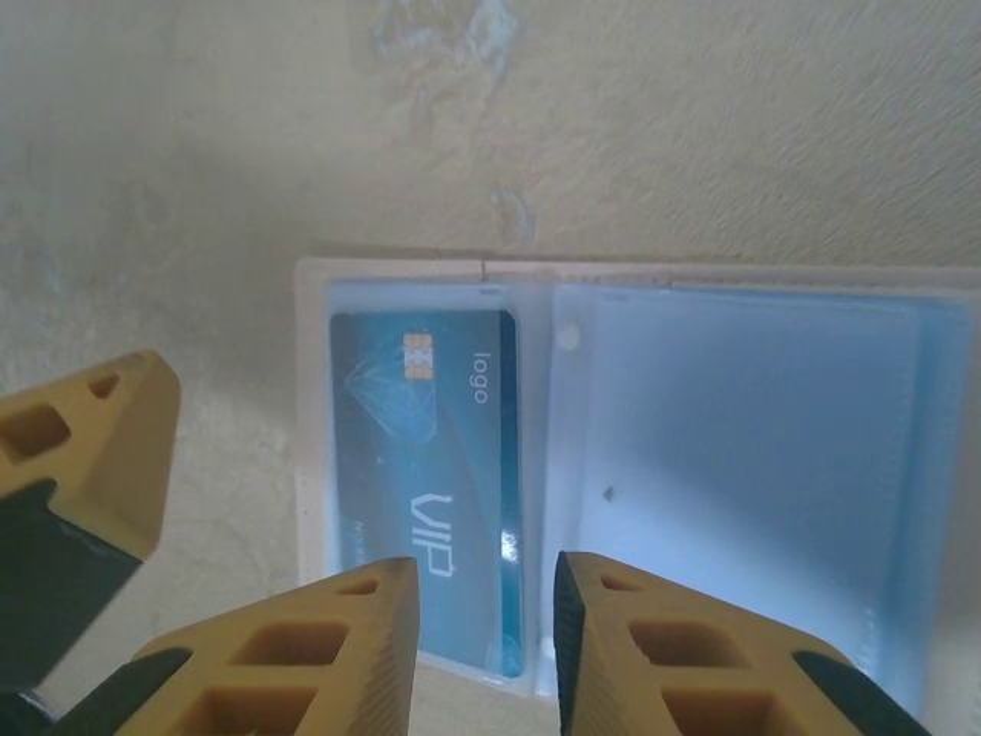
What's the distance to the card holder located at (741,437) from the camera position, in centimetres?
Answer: Roughly 11.3 centimetres from the viewpoint.
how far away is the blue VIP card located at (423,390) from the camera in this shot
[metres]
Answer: Estimated at 0.152 metres.
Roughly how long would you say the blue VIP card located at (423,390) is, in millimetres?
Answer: It measures roughly 85 millimetres.
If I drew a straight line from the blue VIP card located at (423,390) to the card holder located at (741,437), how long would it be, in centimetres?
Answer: My estimate is 7.5 centimetres.
